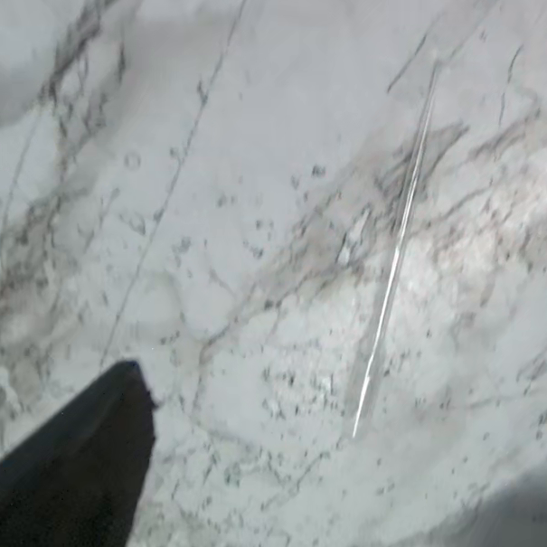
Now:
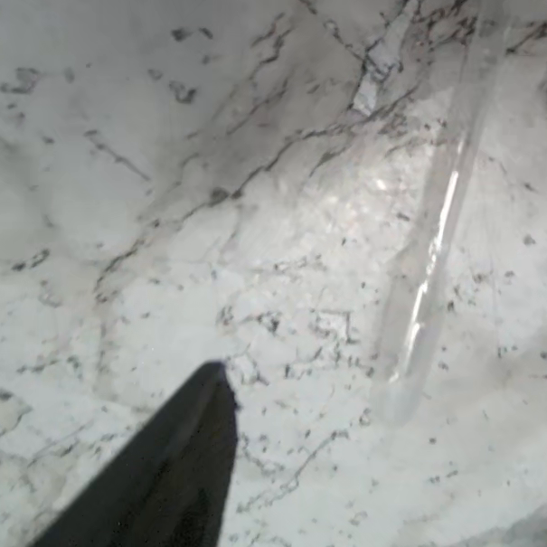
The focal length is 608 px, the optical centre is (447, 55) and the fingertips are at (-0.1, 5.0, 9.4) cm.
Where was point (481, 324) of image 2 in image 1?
[405, 384]
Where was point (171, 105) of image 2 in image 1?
[250, 258]
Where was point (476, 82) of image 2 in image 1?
[398, 249]
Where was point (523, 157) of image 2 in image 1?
[423, 288]
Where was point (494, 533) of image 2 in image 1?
[419, 536]
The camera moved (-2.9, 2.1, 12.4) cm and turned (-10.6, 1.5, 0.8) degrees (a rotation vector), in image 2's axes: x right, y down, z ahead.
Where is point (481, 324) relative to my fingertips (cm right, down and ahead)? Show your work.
Match in image 1: (405, 384)
Lens distortion: small
Without the rotation = (405, 384) rotated by (10.6, -1.5, -0.8) degrees = (396, 252)
Parallax in x = 396 − 481 = -85 px
Pixels from centre = 396 − 447 = -51 px
Depth = (focal length × move right − pixels from centre × move ahead) / parallax = (608 × (-2.9) − (-51) × 12.4) / (-85) = (-1763.2 − (-632.4)) / (-85) = -1130.8 / (-85) = 13.3 cm
Right of the camera ≈ 0.7 cm
Down from the camera ≈ 5.5 cm
Offset = (right, down, depth) − fingertips = (0.7, 5.5, 13.3) − (-0.1, 5.0, 9.4) = (0.8, 0.5, 3.9) cm
If I closed now, would that point be between the fingertips? no
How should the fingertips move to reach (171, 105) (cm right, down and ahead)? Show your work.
Match in image 1: (250, 258)
Lens distortion: small
Without the rotation = (250, 258) rotated by (10.6, -1.5, -0.8) degrees = (243, 143)
Parallax in x = 243 − 171 = 72 px
Pixels from centre = 243 − 447 = -204 px
Depth = (focal length × move right − pixels from centre × move ahead) / parallax = (608 × (-2.9) − (-204) × 12.4) / 72 = (-1763.2 − (-2529.6)) / 72 = 766.4 / 72 = 10.6 cm
Right of the camera = (x − centre x) × depth / focal length = (171 − 447) × 10.6 / 608 = -4.8 cm
Down from the camera = (y − centre y) × depth / focal length = (105 − 55) × 10.6 / 608 = 0.9 cm
Offset = (right, down, depth) − fingertips = (-4.8, 0.9, 10.6) − (-0.1, 5.0, 9.4) = (-4.7, -4.1, 1.2) cm
If I closed now, would that point be between the fingertips? no
